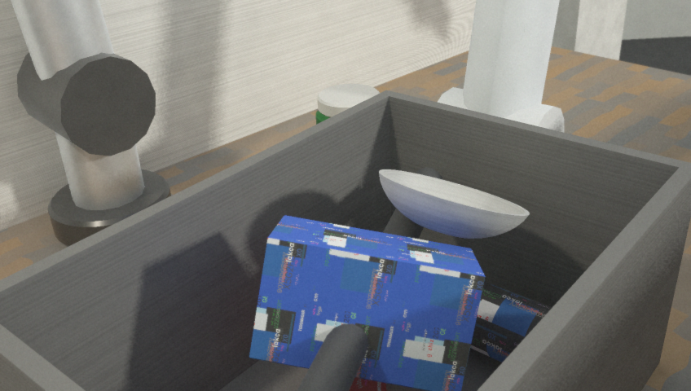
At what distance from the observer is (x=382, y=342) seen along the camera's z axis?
414 mm

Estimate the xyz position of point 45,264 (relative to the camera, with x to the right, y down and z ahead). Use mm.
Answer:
(-169, 39, 403)

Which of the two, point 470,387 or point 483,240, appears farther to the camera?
point 483,240

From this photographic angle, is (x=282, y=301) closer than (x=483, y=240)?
Yes

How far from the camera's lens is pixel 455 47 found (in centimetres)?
123.0

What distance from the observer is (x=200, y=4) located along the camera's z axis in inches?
33.80

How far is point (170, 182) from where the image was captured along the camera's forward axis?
2.830 feet

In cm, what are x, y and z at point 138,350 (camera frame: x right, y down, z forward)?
(-13.6, 10.2, 46.9)

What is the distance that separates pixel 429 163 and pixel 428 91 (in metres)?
0.501

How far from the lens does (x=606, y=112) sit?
0.988 meters

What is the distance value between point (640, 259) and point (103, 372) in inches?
13.17

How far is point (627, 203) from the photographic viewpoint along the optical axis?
0.505m

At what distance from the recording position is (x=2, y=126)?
2.441 feet

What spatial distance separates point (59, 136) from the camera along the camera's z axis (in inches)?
27.86

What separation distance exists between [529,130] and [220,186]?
23.1cm

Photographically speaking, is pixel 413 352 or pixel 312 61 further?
pixel 312 61

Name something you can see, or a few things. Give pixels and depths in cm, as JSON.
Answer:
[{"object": "bowl", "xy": [450, 211], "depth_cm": 44.6}, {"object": "box", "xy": [371, 294], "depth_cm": 40.9}]

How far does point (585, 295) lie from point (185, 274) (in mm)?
261
